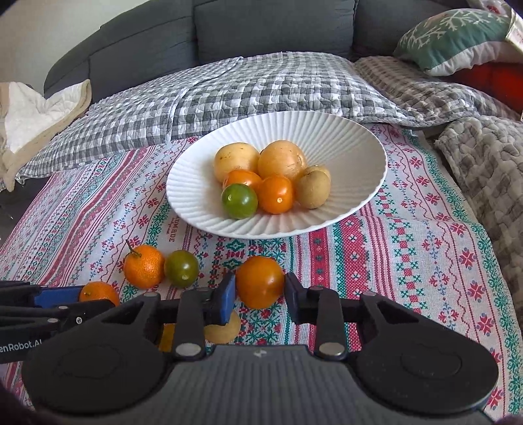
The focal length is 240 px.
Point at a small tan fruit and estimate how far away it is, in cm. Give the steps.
Pixel: (313, 186)
Edge pixels: (312, 170), (312, 208)
Apparent span = 208 - 170 = 38 px
Real span ~ 2.8 cm
Distance = focal length * real span / apparent span = 240 * 2.8 / 38 = 17.7 cm
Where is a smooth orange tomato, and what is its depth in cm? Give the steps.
Pixel: (260, 278)
Edge pixels: (259, 256), (259, 309)
Apparent span = 309 - 256 = 53 px
Real span ~ 3.5 cm
Distance = focal length * real span / apparent span = 240 * 3.5 / 53 = 15.8 cm
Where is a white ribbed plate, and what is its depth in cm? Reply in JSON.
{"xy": [335, 142], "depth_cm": 24.8}
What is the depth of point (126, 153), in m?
0.390
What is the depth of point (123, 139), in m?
0.384
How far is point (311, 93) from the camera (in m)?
0.317
